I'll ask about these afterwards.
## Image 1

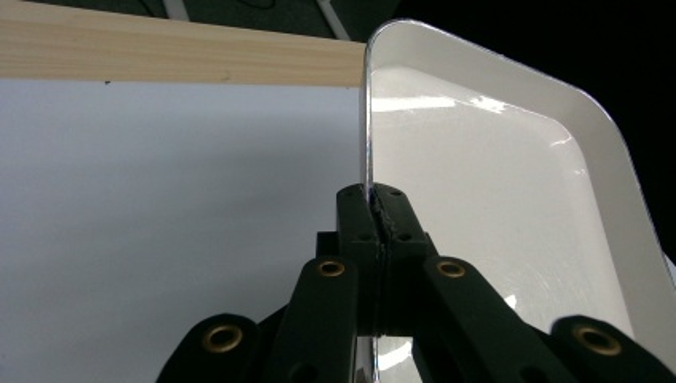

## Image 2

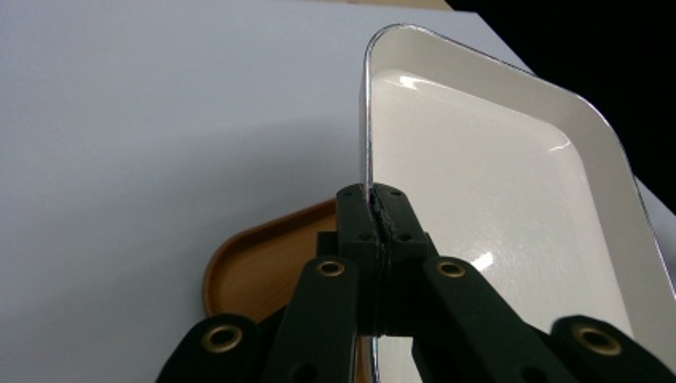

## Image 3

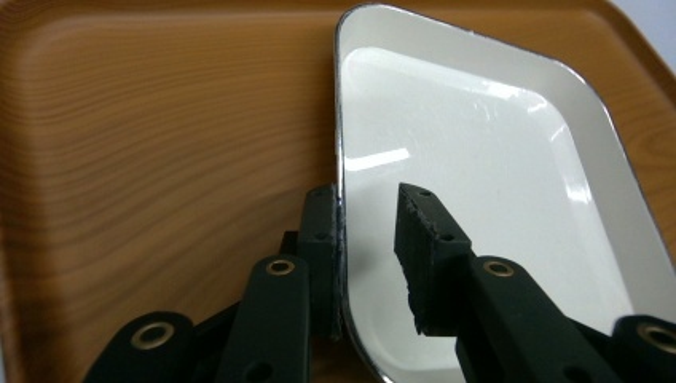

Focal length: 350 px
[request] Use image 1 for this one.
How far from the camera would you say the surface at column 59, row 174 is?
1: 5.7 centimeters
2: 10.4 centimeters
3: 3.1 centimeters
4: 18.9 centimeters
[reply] 4
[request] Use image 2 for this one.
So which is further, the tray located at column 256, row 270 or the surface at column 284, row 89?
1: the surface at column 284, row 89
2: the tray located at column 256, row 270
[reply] 1
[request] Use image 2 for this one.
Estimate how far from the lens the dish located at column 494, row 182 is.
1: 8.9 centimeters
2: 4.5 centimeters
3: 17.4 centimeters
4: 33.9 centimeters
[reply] 3
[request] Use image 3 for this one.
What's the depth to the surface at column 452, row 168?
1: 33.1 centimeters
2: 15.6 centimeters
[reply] 2
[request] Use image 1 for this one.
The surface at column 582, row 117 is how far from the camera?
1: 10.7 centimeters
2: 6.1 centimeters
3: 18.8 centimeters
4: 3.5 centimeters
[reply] 3
